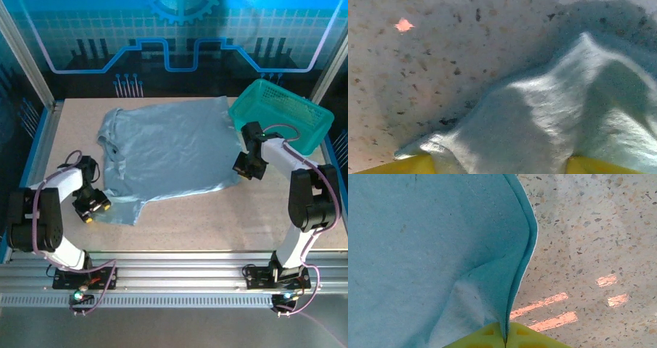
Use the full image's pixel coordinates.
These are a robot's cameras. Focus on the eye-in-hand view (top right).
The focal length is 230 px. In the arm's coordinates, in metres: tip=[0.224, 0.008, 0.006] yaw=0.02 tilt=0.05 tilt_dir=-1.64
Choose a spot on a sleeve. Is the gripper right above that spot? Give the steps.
Sleeve: pixel (527, 135)
Going straight down, the gripper lands at: (500, 166)
Gap right in the picture ≈ 0.009 m
Gap up in the picture ≈ 0.020 m
Picture right, in the arm's axes = (cos(yaw), sin(yaw)) = (cos(0.02), sin(0.02)) = (1.000, 0.020)
Picture up, in the arm's axes = (-sin(yaw), cos(yaw)) = (-0.020, 1.000)
Move = gap right × picture right + gap up × picture up = 0.009 × (1.000, 0.020) + 0.020 × (-0.020, 1.000) = (0.009, 0.020) m
Goal = tip + move = (0.224, 0.008) + (0.009, 0.020) = (0.233, 0.028) m
Length of the move = √(0.009² + 0.020²) = 0.022 m
Lined up (within 0.02 m)? 0.022 ≥ 0.02, so no
